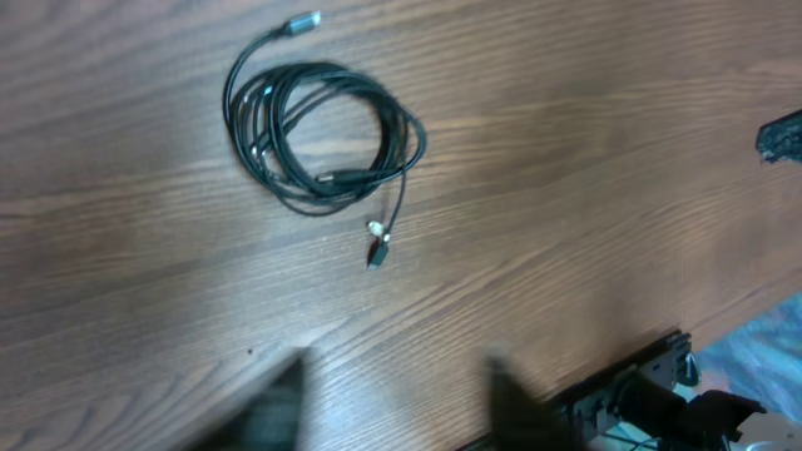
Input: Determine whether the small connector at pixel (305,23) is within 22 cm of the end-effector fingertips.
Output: no
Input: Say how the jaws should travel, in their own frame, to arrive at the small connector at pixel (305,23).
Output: left: 7.6 cm; up: 7.6 cm; forward: 28.6 cm
